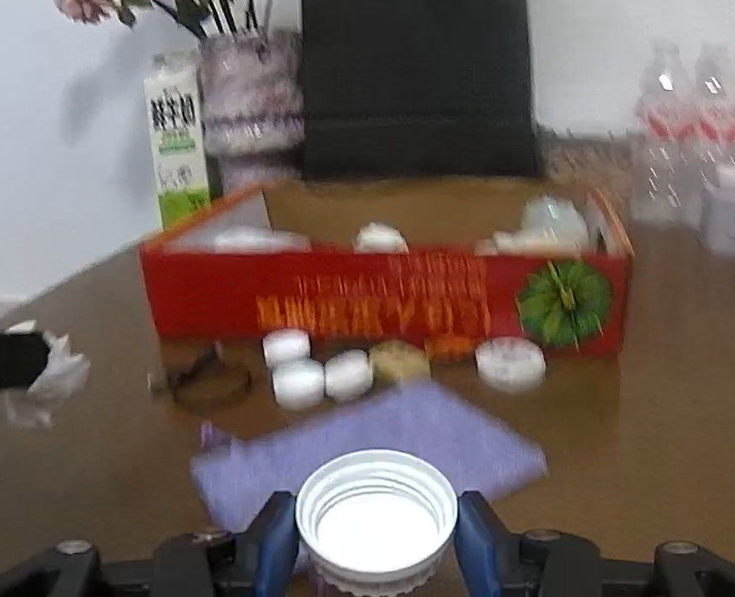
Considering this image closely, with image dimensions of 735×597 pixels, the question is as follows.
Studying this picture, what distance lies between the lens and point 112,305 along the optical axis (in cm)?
53.7

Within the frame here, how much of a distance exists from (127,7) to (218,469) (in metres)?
0.60

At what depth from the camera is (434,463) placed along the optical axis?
0.926 ft

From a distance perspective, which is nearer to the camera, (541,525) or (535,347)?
(541,525)

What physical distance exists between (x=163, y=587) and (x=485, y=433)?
0.24m

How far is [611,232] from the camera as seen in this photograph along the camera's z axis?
0.42 meters

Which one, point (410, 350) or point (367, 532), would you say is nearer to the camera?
point (367, 532)

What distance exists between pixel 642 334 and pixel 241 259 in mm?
277

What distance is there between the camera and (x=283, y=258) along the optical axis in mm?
398

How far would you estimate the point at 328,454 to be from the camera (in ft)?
0.96

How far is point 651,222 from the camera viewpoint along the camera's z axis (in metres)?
0.69

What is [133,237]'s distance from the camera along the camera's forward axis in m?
0.96

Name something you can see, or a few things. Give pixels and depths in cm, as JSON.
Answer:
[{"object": "red box", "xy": [385, 298], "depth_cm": 39.4}, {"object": "white cap", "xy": [377, 522], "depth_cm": 13.1}]

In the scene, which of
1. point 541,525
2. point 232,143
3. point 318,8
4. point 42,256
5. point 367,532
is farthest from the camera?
point 42,256

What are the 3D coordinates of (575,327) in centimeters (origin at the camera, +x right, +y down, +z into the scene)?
(12.8, 1.7, 37.3)

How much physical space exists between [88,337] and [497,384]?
12.53 inches

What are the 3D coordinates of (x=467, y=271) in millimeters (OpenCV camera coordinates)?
(59, -16, 375)

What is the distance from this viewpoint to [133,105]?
87.8 centimetres
